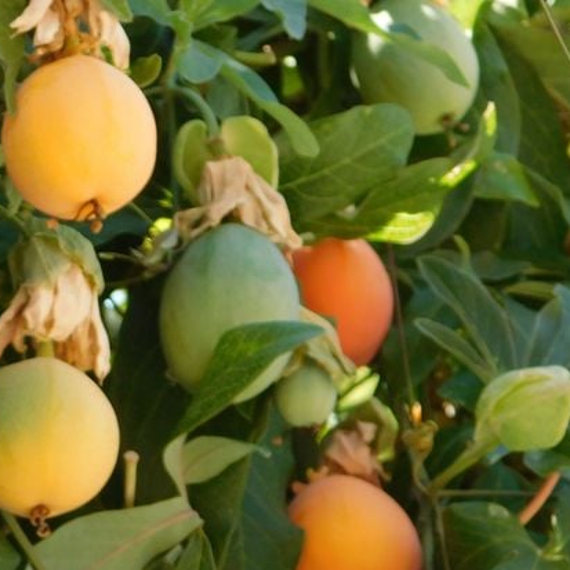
- From this photo, how wide is the orange passion fruit @ [79, 138]? Round it.
- 2 inches
- If I drew a straight line from the ripening fruit @ [221, 296] to the orange passion fruit @ [79, 138], how long would it be? Round it.
- 3 inches
